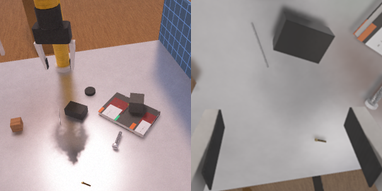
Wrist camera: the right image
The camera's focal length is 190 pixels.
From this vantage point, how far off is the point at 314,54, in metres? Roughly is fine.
Approx. 0.28 metres

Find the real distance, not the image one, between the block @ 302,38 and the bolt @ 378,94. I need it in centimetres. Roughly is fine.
Approx. 21 centimetres

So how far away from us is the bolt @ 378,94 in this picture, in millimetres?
Approx. 373 millimetres

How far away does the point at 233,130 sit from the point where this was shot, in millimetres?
Approx. 434 millimetres

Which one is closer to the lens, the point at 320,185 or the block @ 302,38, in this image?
The block @ 302,38

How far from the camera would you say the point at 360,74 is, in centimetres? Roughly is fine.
Approx. 35 centimetres

